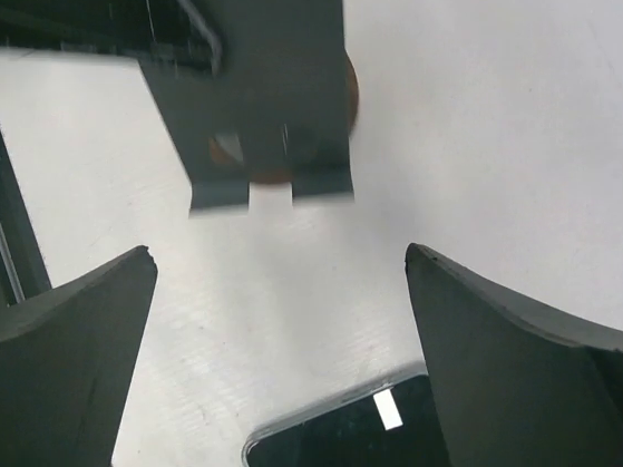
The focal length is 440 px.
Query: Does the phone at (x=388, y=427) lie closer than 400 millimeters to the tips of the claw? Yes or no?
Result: Yes.
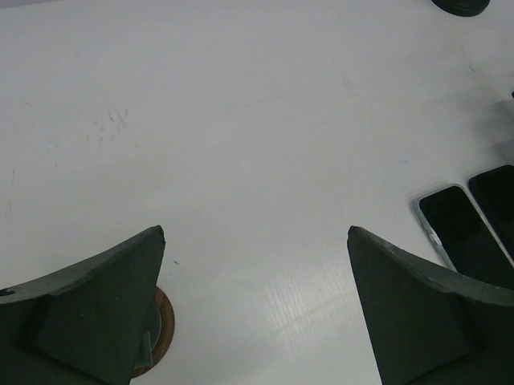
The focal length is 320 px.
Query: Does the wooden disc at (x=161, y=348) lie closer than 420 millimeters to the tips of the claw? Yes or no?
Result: Yes.
